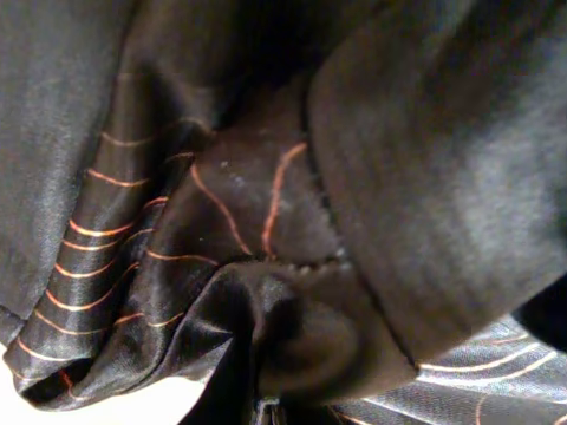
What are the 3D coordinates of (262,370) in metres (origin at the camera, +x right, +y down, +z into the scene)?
(-0.004, 0.030, 0.073)

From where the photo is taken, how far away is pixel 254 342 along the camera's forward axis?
0.266 ft

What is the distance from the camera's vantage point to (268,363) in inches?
2.94

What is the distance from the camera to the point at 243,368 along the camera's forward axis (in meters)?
0.071

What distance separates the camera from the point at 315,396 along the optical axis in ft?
0.212

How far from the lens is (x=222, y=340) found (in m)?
0.092

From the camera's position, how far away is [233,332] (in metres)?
0.088

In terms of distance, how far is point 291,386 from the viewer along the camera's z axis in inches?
2.57

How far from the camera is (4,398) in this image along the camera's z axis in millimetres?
132

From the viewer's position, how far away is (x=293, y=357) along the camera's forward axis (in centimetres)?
7.6
